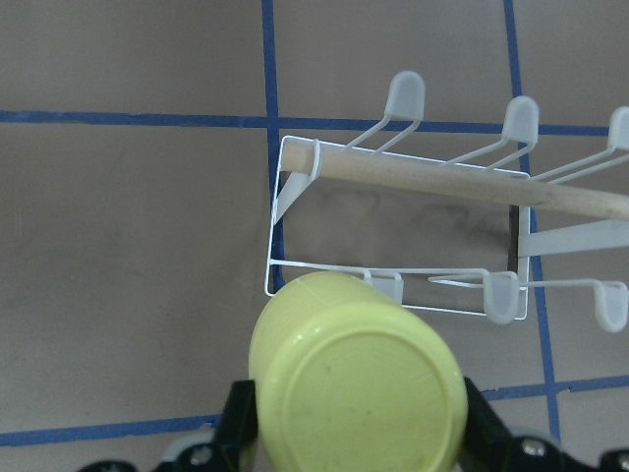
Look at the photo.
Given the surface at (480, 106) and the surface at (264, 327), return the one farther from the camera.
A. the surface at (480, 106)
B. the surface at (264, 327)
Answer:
A. the surface at (480, 106)
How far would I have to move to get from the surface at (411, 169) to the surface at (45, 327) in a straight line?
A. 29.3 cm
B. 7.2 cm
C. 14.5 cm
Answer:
A. 29.3 cm
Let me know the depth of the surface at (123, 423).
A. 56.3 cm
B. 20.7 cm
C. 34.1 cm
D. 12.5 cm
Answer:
C. 34.1 cm
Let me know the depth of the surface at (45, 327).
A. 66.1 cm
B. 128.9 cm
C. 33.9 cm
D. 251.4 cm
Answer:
C. 33.9 cm
